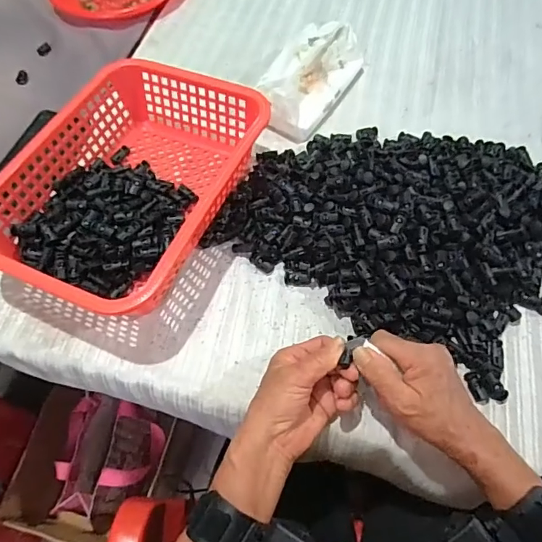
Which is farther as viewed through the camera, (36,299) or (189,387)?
(36,299)

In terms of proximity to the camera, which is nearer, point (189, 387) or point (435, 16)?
point (189, 387)

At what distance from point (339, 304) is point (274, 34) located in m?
0.462

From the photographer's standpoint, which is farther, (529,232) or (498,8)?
(498,8)

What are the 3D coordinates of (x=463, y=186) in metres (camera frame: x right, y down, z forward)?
(0.201, -0.089, 0.471)

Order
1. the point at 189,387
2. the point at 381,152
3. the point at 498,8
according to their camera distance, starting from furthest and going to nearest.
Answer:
1. the point at 498,8
2. the point at 381,152
3. the point at 189,387

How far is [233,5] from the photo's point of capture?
2.374ft

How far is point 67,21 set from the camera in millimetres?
716

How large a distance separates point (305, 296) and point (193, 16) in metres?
0.517

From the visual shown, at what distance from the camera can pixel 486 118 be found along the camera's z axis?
56.8 cm

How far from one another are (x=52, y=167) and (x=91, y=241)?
101 millimetres

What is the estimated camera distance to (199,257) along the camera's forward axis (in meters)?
0.493

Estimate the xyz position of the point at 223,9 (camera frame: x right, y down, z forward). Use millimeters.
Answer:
(-75, -414, 720)

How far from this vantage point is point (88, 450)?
2.460 feet

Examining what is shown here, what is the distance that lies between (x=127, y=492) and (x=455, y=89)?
825 millimetres

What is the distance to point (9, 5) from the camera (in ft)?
2.422

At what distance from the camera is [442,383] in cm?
35.1

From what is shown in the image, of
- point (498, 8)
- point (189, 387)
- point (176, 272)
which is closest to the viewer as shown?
point (189, 387)

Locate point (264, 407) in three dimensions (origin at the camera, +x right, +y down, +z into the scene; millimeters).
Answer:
(-5, 109, 359)

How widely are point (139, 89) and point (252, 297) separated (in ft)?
0.987

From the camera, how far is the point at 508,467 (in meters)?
0.336

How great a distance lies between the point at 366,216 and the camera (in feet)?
1.491

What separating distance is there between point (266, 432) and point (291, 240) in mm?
201
